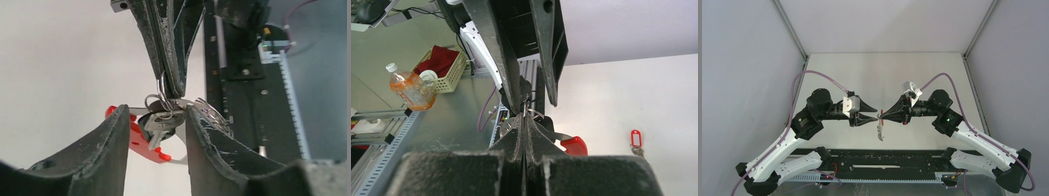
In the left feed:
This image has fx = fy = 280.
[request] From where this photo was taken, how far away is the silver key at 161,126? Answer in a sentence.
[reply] The distance from the camera to the silver key at 161,126 is 16 cm.
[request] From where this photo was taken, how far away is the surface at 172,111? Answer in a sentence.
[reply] The distance from the camera to the surface at 172,111 is 16 cm.
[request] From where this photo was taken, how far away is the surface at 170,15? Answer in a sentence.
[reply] The distance from the camera to the surface at 170,15 is 15 cm.
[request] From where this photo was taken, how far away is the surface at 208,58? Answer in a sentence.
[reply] The distance from the camera to the surface at 208,58 is 60 cm.
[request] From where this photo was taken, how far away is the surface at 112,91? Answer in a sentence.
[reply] The distance from the camera to the surface at 112,91 is 57 cm.
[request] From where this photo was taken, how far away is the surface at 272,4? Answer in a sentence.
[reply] The distance from the camera to the surface at 272,4 is 65 cm.
